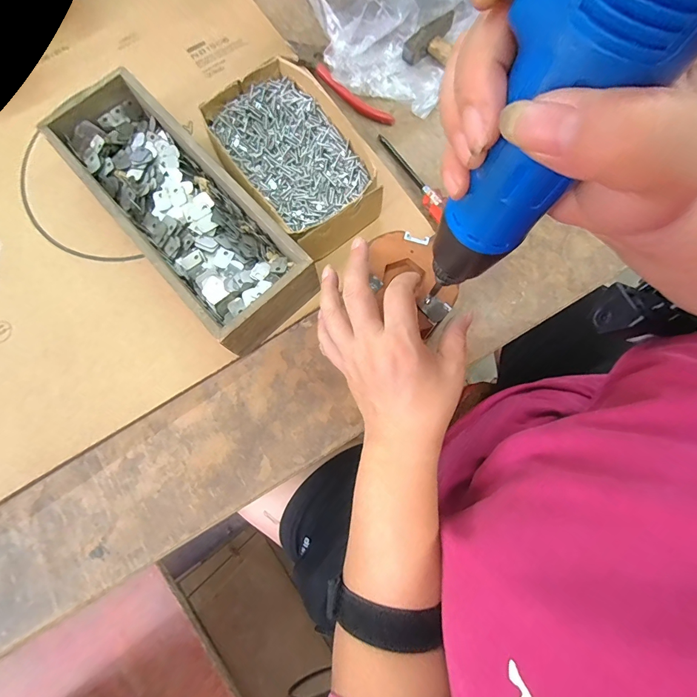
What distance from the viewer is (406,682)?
0.669ft

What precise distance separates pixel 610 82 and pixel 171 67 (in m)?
0.508

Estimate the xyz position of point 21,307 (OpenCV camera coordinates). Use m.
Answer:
(-0.319, -0.040, 0.367)

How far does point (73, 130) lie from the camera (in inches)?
14.17

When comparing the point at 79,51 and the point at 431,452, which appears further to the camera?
the point at 79,51

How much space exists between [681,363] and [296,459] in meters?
0.281

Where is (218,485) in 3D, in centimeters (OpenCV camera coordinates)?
(-11.7, 12.4, 34.0)

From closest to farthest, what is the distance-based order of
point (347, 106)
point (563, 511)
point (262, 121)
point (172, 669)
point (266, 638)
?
point (563, 511) < point (262, 121) < point (347, 106) < point (172, 669) < point (266, 638)

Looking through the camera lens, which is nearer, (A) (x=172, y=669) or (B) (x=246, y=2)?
(B) (x=246, y=2)

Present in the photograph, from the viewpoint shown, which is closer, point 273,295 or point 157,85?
point 273,295

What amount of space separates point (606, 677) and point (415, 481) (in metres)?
0.118

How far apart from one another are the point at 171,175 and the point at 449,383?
1.091 feet

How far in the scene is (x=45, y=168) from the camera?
0.396 meters

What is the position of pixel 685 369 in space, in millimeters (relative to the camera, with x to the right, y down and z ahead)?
(159, 10, 178)

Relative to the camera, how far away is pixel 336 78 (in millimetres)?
415

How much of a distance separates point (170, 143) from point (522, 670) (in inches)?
18.36

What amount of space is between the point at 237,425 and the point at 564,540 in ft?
0.896

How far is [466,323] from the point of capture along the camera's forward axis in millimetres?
270

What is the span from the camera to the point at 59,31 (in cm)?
44.6

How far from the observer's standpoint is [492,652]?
156mm

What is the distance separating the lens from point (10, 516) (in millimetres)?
336

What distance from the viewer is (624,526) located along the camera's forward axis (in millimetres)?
151

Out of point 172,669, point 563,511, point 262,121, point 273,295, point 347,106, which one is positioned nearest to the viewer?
point 563,511
